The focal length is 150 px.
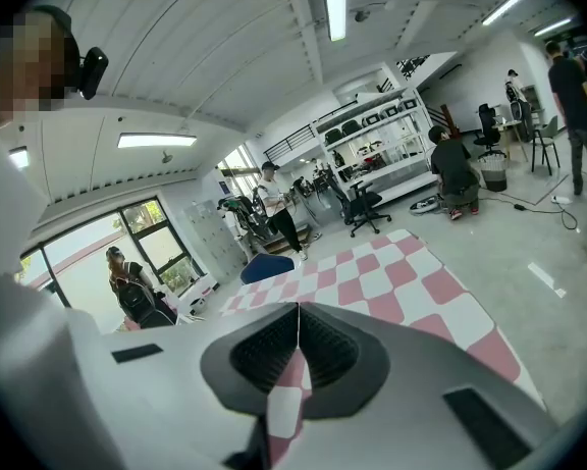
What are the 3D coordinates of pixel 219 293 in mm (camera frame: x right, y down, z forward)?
(-1579, 1248, 3038)

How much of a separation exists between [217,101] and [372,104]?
8.776 ft

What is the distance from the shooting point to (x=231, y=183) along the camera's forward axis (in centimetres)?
521.6

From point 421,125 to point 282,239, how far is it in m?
3.96

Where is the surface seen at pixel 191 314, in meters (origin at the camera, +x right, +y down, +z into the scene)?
(-1.978, 1.547, 2.511)

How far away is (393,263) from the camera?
14.64 inches

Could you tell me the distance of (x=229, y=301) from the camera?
0.67 m

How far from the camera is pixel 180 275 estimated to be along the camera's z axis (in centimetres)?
302.2

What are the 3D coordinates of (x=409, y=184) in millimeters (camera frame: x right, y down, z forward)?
(2263, -983, 2470)

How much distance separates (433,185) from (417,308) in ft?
10.93

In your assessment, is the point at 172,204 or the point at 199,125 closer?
the point at 199,125

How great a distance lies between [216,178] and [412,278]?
17.541ft

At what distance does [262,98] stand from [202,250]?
3.31 meters

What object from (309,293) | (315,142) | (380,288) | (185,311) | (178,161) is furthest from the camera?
(315,142)

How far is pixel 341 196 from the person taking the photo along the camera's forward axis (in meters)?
2.12

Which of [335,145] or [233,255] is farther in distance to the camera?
[233,255]

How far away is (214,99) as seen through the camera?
1.72 metres

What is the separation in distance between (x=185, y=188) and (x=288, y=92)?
3320 millimetres

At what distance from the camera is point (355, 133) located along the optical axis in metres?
2.20

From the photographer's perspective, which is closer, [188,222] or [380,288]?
[380,288]

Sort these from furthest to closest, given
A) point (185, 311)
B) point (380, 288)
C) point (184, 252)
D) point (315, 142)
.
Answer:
1. point (315, 142)
2. point (184, 252)
3. point (185, 311)
4. point (380, 288)

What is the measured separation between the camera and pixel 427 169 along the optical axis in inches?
104.82

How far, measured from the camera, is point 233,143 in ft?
10.37
